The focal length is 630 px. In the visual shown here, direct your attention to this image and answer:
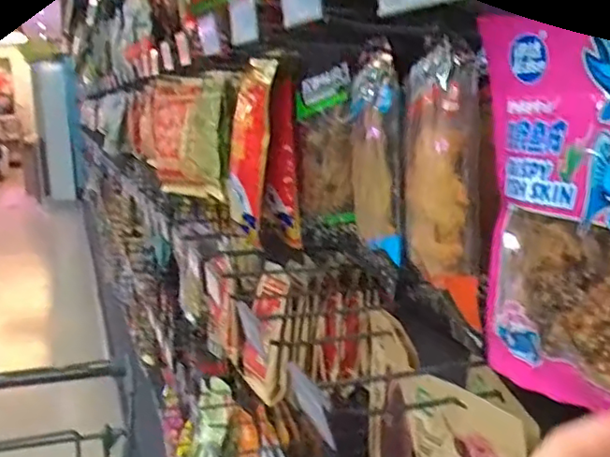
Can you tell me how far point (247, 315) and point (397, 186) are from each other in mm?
518

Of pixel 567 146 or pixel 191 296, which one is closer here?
pixel 567 146

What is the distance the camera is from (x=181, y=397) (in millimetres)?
1914

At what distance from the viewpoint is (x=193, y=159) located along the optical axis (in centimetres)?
139.4

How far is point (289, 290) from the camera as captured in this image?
988 millimetres

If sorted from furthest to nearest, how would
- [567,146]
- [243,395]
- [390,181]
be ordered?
[243,395] → [390,181] → [567,146]

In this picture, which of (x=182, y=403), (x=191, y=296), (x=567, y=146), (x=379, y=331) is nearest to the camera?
(x=567, y=146)

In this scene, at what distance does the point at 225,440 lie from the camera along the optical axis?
1.23 m

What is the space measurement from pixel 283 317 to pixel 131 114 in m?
1.67

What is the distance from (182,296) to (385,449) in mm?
880

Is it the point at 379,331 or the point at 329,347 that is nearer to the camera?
the point at 379,331

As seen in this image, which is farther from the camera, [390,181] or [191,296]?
[191,296]

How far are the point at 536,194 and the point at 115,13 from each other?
8.623ft

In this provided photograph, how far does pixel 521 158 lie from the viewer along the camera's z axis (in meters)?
0.41

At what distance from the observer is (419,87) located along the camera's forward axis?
0.54 meters

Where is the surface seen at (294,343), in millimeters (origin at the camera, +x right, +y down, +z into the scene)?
(-17, 184, 1006)

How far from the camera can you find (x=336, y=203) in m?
0.85

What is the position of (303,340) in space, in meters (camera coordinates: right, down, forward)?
(-0.002, 0.181, 1.014)

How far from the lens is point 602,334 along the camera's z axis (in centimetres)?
35.8

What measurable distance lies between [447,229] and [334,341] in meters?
0.57

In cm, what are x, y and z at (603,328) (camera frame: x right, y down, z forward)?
(17.0, 5.7, 35.6)

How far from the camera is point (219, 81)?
3.930 feet

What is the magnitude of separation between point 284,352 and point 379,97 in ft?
1.68
